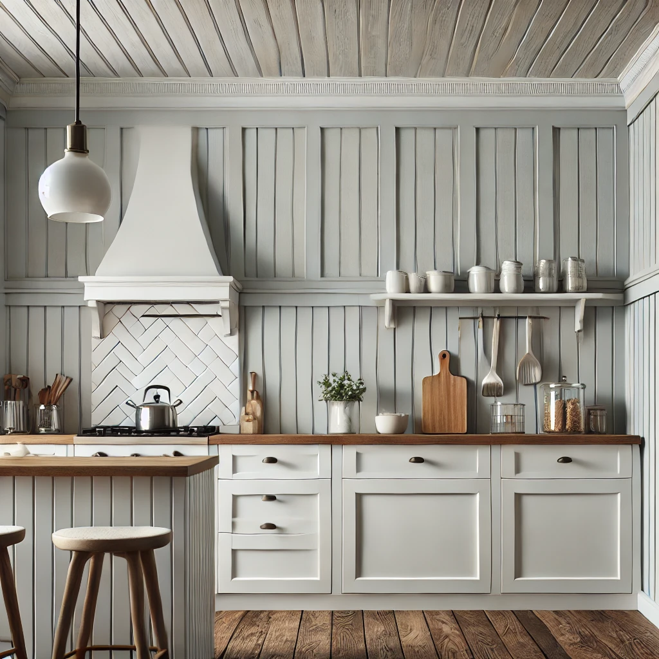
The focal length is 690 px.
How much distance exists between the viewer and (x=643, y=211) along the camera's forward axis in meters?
3.75

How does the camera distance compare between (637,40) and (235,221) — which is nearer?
(637,40)

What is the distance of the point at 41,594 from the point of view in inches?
95.0

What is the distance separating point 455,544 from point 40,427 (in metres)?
2.33

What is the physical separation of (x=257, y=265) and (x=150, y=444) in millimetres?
1186

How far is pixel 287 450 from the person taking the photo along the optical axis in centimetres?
357

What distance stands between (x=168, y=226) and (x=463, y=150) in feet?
5.72

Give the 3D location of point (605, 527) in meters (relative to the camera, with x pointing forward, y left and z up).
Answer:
(3.56, -1.41, -1.01)

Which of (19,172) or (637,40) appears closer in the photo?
(637,40)

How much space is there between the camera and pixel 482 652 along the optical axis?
2963mm

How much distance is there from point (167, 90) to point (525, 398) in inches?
107

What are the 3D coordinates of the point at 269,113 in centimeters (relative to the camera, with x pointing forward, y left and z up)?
(403, 35, 125)

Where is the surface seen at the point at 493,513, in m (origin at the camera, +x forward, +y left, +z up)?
(3.54, -0.84, -0.94)

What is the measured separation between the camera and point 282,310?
4.01 metres

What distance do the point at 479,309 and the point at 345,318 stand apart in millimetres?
767

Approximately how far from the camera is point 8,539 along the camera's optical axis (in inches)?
86.1

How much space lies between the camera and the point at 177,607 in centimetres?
239

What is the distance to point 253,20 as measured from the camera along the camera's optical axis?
330 cm

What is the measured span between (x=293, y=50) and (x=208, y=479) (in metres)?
2.24

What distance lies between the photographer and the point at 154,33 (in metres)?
3.43
